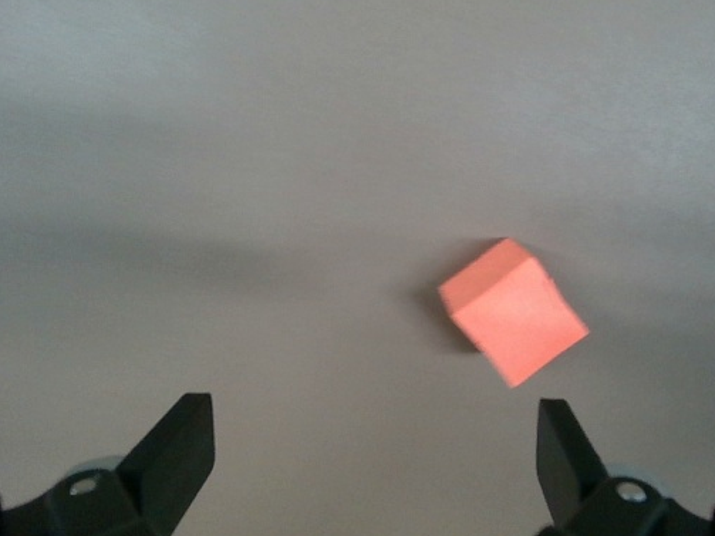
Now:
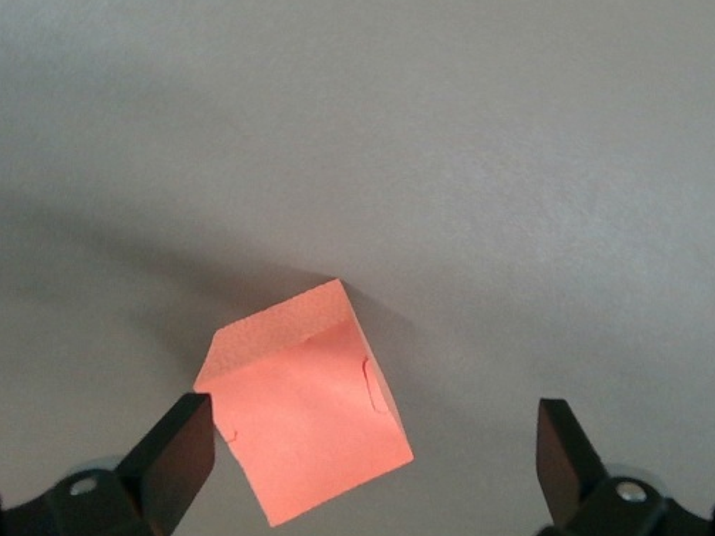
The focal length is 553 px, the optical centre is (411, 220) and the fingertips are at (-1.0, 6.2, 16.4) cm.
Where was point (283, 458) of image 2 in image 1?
[511, 347]
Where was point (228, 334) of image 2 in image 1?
[449, 288]
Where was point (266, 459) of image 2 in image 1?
[501, 349]
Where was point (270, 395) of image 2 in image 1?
[494, 313]
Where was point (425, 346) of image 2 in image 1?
[581, 269]
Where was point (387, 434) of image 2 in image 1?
[570, 321]
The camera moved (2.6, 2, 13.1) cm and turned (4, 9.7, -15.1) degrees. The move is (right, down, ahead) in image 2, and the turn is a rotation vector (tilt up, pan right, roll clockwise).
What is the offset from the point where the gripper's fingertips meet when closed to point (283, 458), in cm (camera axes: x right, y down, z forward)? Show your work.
Match in image 1: (511, 347)
Lens distortion: small
Without the rotation = (511, 347) rotated by (-4, -9.7, 15.1) degrees = (377, 396)
Parallax in x = 377 - 283 = 94 px
Pixels from centre = 377 - 411 = -34 px
Depth = (focal length * move right - pixels from centre * move ahead) / parallax = (553 * 2.6 - (-34) * 13.1) / 94 = (1437.8 - (-445.4)) / 94 = 1883.2 / 94 = 20.0 cm
Right of the camera = (x - centre x) * depth / focal length = (283 - 411) * 20.0 / 553 = -4.6 cm
Down from the camera = (y - centre y) * depth / focal length = (458 - 220) * 20.0 / 553 = 8.6 cm
Offset = (right, down, depth) - fingertips = (-4.6, 8.6, 20.0) - (-1.0, 6.2, 16.4) = (-3.6, 2.4, 3.6) cm
Between the fingers? no
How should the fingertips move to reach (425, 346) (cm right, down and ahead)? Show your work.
Match in image 1: (581, 269)
Lens distortion: small, but the parallax is too slight for a reliable depth
Depth by eye: about 26.0 cm
Right of the camera = (x - centre x) * depth / focal length = (425 - 411) * 26.0 / 553 = 0.7 cm
Down from the camera = (y - centre y) * depth / focal length = (346 - 220) * 26.0 / 553 = 5.9 cm
Offset = (right, down, depth) - fingertips = (0.7, 5.9, 26.0) - (-1.0, 6.2, 16.4) = (1.7, -0.3, 9.6) cm
Between the fingers? no
